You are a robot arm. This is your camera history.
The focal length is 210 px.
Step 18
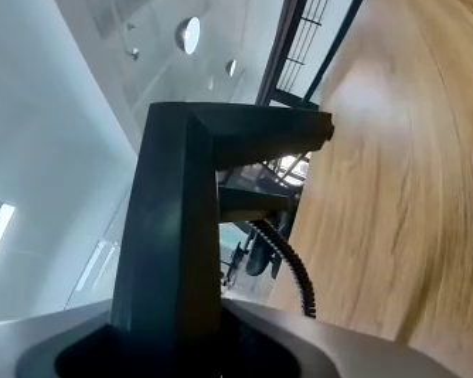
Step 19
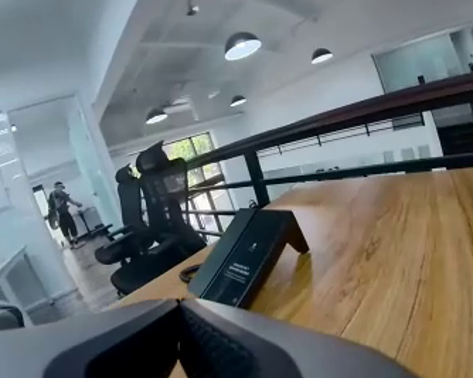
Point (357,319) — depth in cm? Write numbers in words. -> Twenty-four centimetres
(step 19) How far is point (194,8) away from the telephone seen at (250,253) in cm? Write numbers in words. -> Three hundred forty-three centimetres
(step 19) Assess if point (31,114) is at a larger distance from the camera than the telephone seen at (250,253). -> Yes
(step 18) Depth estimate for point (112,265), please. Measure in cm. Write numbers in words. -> Two hundred sixty-eight centimetres
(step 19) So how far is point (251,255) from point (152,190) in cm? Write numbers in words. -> One hundred twenty-four centimetres
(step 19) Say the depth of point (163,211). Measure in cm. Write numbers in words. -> One hundred forty centimetres
